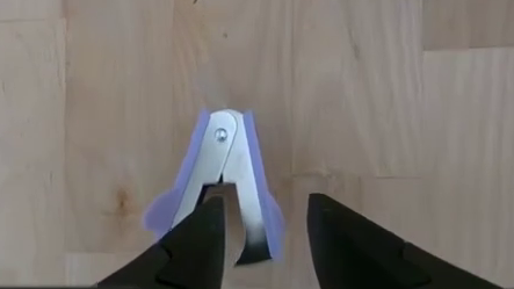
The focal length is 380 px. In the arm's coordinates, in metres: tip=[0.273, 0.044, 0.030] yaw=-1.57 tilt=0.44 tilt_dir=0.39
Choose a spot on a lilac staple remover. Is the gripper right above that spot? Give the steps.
Lilac staple remover: pixel (226, 171)
Going straight down, the gripper lands at: (271, 201)
Error right in the picture ~ -0.015 m
Error up in the picture ~ 0.011 m
Picture right, in the arm's axes = (cos(yaw), sin(yaw)) = (cos(-1.57), sin(-1.57)) = (0.001, -1.000)
Picture up, in the arm's axes = (-sin(yaw), cos(yaw)) = (1.000, 0.001)
Move = error right * picture right + error up * picture up = -0.015 * (0.001, -1.000) + 0.011 * (1.000, 0.001) = (0.011, 0.015) m
New position = tip + move = (0.273, 0.044) + (0.011, 0.015) = (0.284, 0.059) m
Length of the move = sqrt(0.011**2 + 0.015**2) = 0.019 m
Lined up (within 0.02 m)? 0.019 < 0.02, so yes
